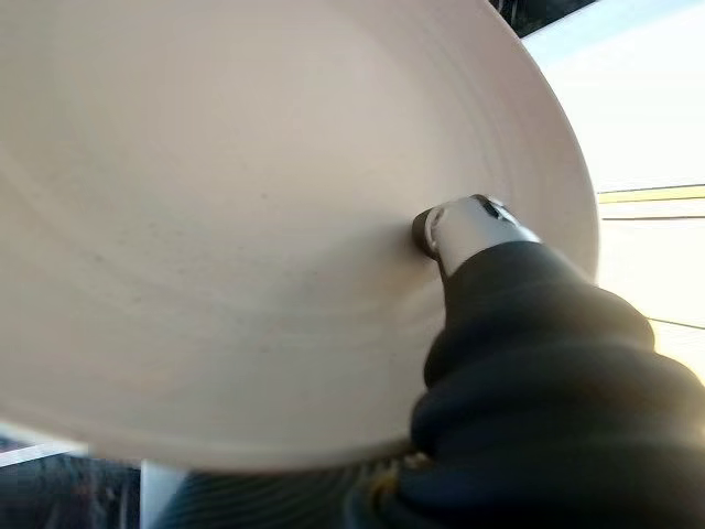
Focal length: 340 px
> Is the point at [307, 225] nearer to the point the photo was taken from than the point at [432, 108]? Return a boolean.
True
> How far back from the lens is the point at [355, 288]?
11.3 centimetres.
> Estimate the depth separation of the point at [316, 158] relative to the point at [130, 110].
2.5 centimetres.
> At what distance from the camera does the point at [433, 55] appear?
14.7 centimetres.
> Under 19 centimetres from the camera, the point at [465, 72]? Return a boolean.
True
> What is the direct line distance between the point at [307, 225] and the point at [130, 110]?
6.3 centimetres.
